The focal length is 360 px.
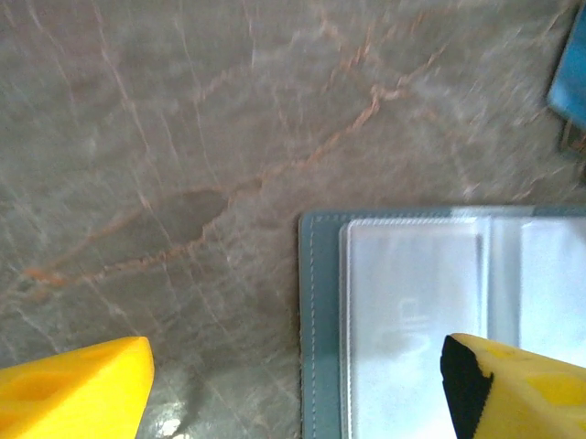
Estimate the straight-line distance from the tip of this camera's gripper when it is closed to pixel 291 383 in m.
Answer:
0.036

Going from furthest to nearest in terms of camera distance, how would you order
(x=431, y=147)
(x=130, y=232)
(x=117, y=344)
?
(x=431, y=147) → (x=130, y=232) → (x=117, y=344)

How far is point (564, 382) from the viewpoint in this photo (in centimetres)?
6.9

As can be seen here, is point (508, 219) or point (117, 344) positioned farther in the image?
point (508, 219)

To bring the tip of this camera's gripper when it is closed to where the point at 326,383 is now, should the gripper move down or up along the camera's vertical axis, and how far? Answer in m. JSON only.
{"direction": "down", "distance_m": 0.020}

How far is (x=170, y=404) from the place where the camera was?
0.366 feet

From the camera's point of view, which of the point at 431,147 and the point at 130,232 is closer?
the point at 130,232

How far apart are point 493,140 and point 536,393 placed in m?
0.114

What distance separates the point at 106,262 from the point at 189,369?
42 mm

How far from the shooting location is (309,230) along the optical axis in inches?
4.87

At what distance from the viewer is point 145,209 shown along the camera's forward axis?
0.360 feet

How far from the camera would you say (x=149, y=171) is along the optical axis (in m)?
0.110

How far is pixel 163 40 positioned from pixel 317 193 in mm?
69

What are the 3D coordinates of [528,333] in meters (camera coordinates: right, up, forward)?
(0.095, -0.045, 0.141)

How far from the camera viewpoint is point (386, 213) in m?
0.132

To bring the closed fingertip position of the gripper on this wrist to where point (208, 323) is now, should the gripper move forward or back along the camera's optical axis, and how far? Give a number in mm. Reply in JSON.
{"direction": "forward", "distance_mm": 21}

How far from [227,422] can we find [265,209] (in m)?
0.070

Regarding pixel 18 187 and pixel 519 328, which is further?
pixel 519 328

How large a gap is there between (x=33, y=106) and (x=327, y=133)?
0.294 feet

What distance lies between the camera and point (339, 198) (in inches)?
5.01

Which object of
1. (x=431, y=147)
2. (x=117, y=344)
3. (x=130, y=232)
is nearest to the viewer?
(x=117, y=344)

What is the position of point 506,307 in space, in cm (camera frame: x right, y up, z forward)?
(8.4, -3.4, 13.8)

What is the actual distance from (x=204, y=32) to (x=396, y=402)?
0.140 m

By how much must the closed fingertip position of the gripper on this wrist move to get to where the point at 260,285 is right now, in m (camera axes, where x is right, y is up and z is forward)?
(-0.010, 0.013, 0.026)

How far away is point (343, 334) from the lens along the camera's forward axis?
0.120m

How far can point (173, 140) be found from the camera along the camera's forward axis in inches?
4.41

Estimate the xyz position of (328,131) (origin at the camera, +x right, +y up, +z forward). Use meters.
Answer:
(0.014, 0.031, 0.127)
